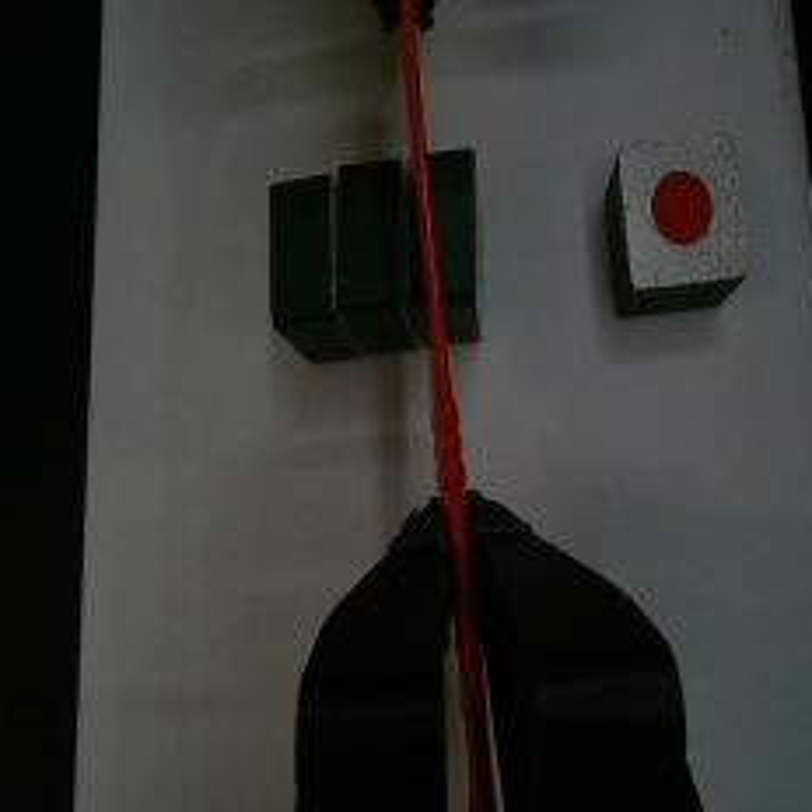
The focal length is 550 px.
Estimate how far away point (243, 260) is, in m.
0.207
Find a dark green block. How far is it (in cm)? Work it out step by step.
Location: (302, 211)
Edges: (270, 276), (333, 267)
Apparent size = √((333 - 270)² + (276 - 267)²) = 64 px
Physical size ≈ 1.9 cm
Distance from the camera = focal length × physical size / apparent size = 550 × 1.9 / 64 = 16.3 cm
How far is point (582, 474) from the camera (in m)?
0.184
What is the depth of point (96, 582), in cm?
20.1
